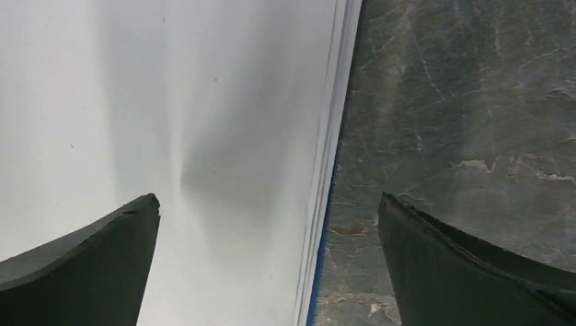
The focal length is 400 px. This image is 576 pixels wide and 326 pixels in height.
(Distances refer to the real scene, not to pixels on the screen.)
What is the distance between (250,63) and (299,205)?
0.063 meters

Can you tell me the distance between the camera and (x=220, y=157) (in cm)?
16.6

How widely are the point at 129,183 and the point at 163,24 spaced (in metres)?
0.071

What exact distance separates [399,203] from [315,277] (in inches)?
2.69

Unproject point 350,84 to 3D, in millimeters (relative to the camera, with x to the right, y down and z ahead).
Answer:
(23, -30, 151)

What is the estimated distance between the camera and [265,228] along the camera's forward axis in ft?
0.577

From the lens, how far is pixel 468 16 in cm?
14.0

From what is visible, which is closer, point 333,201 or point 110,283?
point 110,283

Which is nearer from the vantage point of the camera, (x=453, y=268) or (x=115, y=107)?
(x=453, y=268)

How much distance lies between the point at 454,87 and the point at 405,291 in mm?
76

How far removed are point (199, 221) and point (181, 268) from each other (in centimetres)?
2.8

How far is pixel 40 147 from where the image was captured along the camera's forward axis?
0.174m

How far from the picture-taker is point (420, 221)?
11.3 cm

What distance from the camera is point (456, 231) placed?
10.6 centimetres

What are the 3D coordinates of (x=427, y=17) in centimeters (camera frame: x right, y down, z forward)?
(4.9, -5.1, 14.1)

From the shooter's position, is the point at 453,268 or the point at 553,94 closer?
the point at 453,268

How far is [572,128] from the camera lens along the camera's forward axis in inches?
5.87

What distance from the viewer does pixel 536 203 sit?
0.160 m

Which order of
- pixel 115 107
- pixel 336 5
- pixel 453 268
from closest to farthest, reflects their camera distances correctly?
pixel 453 268, pixel 336 5, pixel 115 107

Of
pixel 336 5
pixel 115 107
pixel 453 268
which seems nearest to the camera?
pixel 453 268

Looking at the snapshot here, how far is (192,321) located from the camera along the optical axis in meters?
0.198

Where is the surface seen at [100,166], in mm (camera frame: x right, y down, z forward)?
(-84, 1, 174)
